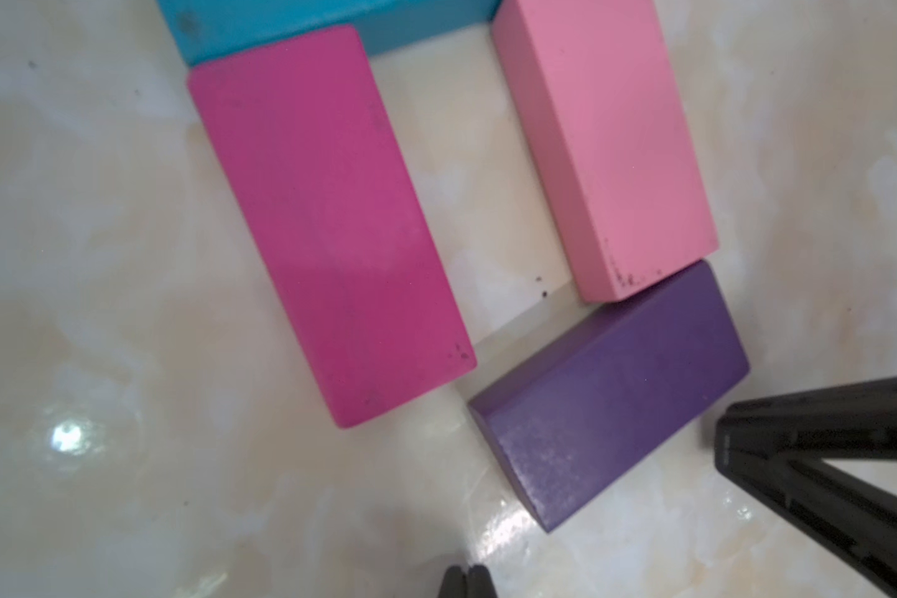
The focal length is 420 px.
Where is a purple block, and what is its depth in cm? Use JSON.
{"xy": [609, 390], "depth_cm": 9.0}
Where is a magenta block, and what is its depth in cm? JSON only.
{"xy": [329, 231], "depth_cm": 7.2}
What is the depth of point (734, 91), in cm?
10.8
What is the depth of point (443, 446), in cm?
9.6
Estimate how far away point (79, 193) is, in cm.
7.5
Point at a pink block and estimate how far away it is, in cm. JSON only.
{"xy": [602, 138], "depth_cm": 8.3}
